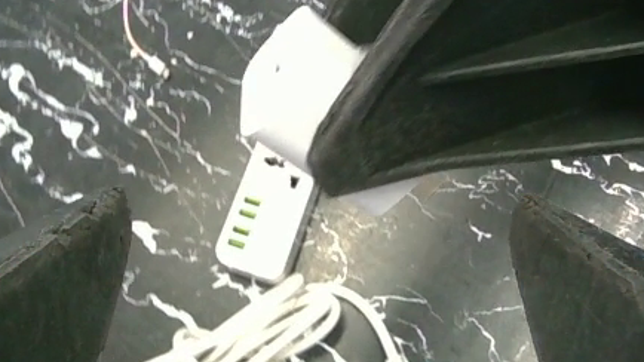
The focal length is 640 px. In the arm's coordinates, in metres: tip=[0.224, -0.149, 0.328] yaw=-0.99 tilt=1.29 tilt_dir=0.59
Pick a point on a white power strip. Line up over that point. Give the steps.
White power strip: pixel (258, 241)
Spot straight below the gripper: (343, 340)
Gap right in the image ~ -0.057 m
Gap up in the image ~ 0.061 m
Image right, in the arm's axes = (cos(yaw), sin(yaw)) = (cos(-0.99), sin(-0.99)) = (0.549, -0.836)
Image up, in the arm's axes = (-sin(yaw), cos(yaw)) = (0.836, 0.549)
Move = gap right * image right + gap up * image up = -0.057 * (0.549, -0.836) + 0.061 * (0.836, 0.549) = (0.020, 0.081) m
Target = tip + move = (0.224, -0.149) + (0.020, 0.081) = (0.244, -0.068) m
Distance to move = sqrt(0.020**2 + 0.081**2) = 0.083 m
Already lined up (within 0.02 m)? 0.083 >= 0.02, so no
